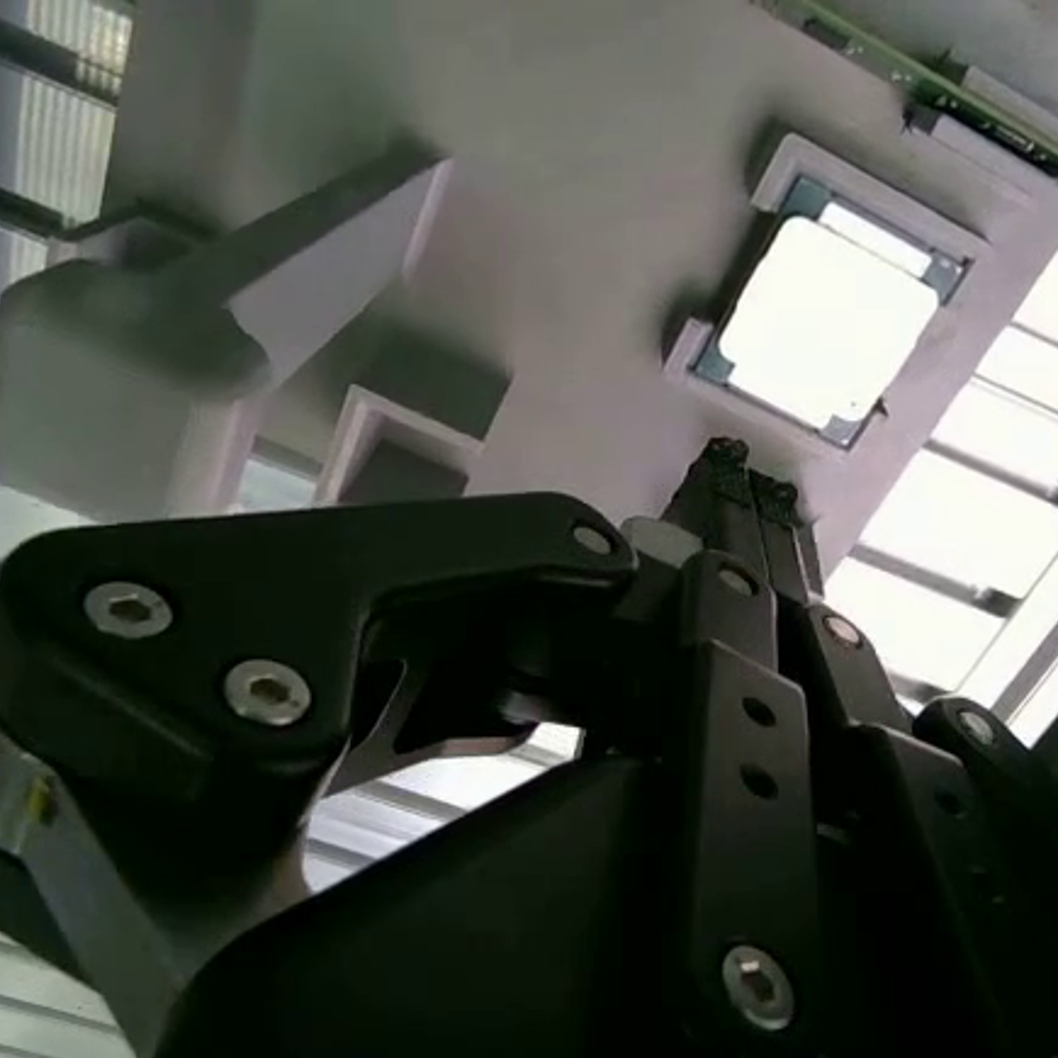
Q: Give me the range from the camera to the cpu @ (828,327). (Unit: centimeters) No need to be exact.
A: 23 centimeters.
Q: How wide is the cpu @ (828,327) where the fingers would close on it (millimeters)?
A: Best guess: 44 millimeters.
